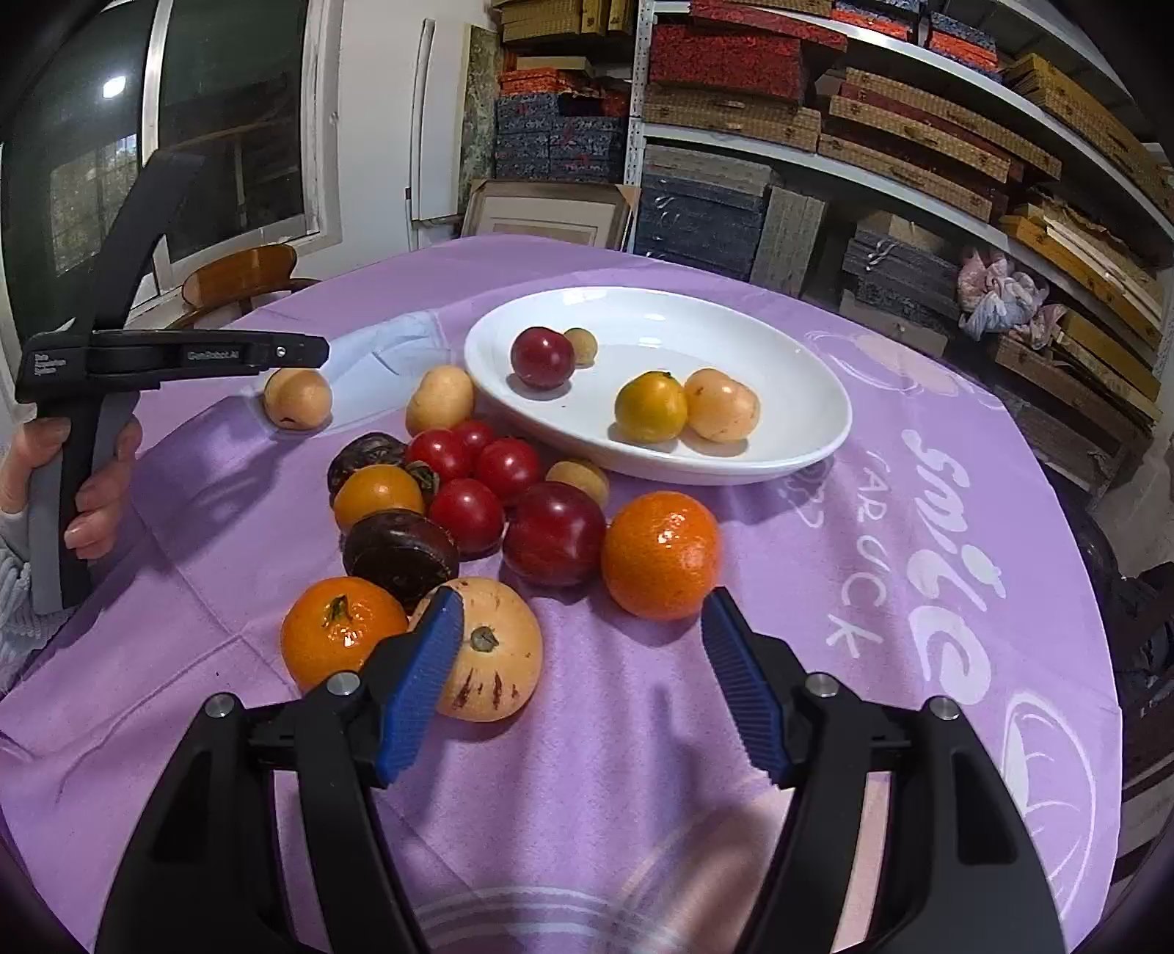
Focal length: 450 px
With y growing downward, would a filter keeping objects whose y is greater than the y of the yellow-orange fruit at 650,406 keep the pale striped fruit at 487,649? yes
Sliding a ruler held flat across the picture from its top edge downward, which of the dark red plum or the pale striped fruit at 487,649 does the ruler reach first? the dark red plum
